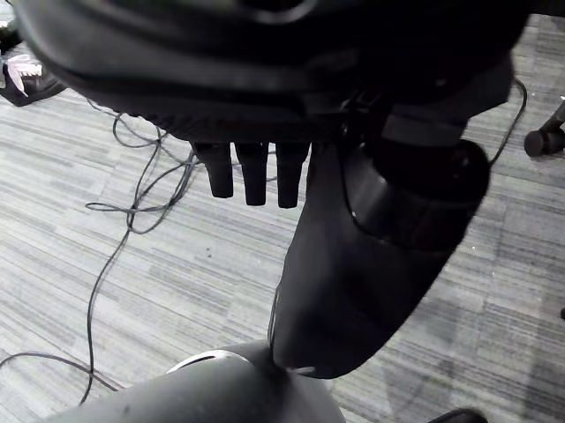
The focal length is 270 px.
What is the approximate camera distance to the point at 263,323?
0.603m

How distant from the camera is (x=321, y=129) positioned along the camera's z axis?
6.2 cm

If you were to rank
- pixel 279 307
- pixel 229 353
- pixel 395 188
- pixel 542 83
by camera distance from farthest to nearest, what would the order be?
1. pixel 542 83
2. pixel 229 353
3. pixel 279 307
4. pixel 395 188

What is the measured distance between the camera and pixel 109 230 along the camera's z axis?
740 mm

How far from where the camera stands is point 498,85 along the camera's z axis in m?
0.053

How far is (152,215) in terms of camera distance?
732 millimetres

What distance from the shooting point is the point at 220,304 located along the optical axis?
636 mm

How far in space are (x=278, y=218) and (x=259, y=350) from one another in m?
0.520

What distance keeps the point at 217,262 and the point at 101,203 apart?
0.410 meters

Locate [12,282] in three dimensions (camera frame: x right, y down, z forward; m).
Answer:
(-0.791, 0.168, 0.741)

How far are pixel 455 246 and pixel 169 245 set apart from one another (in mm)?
738

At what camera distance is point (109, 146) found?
83.1 cm

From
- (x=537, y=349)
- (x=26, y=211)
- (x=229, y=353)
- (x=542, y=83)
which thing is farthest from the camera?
(x=26, y=211)

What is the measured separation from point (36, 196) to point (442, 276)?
45.28 inches

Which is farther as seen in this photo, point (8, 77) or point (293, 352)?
point (8, 77)

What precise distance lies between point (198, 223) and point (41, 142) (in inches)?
26.25

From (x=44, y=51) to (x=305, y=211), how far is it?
66mm

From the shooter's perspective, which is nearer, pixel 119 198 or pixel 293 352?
pixel 293 352

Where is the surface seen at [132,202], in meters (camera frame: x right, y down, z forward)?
(-0.456, -0.058, 0.755)

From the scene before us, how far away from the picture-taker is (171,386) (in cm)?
11.4

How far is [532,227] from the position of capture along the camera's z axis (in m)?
0.564

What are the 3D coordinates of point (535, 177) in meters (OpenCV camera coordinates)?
(0.540, -0.102, 0.598)

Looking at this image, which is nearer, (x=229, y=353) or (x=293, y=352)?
(x=293, y=352)
